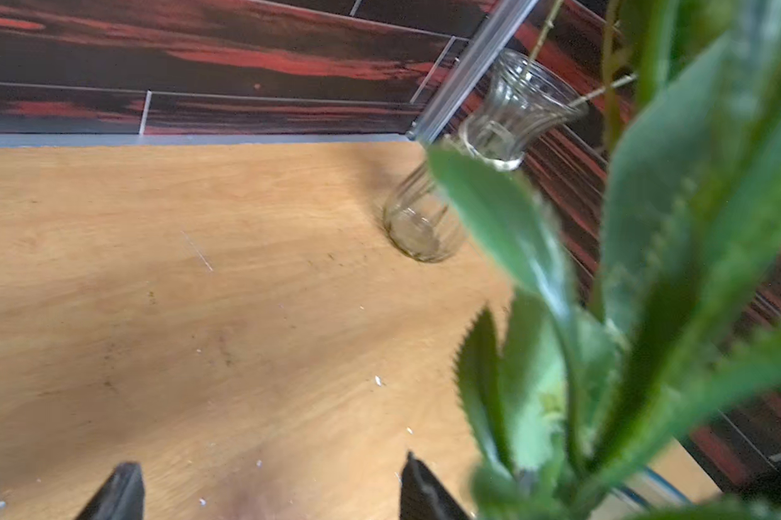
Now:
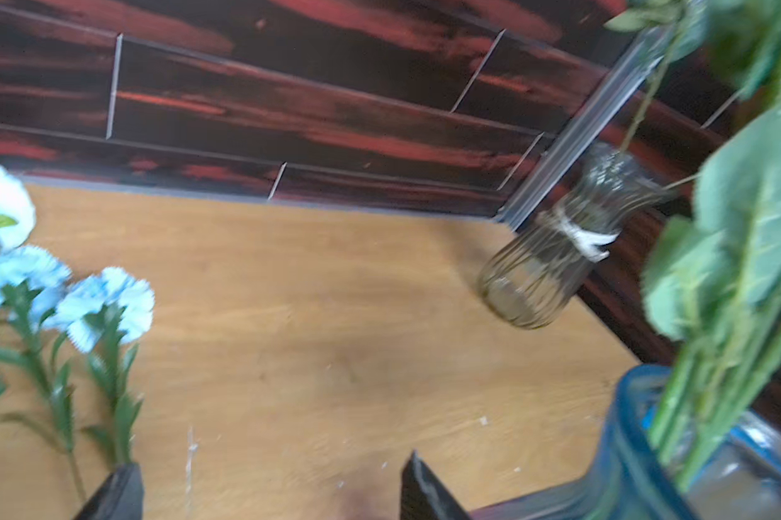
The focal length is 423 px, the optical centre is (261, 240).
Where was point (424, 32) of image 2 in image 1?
out of view
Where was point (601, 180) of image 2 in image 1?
[508, 96]
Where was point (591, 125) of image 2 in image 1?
[505, 24]
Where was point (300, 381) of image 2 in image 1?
[159, 377]
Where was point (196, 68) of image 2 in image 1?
out of view
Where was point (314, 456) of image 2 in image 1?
[170, 474]
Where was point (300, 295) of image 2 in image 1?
[168, 262]
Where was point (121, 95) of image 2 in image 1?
out of view
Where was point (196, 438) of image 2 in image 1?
[5, 490]
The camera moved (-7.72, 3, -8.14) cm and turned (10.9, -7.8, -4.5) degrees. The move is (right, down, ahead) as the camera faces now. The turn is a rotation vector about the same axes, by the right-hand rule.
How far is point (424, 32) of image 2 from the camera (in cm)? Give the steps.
In image 1: out of view, so can't triangulate
Depth: about 49.8 cm
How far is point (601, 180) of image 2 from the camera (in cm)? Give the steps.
In image 1: (508, 96)
Lens distortion: small, but non-square pixels can throw off triangulation
Depth: about 47.2 cm
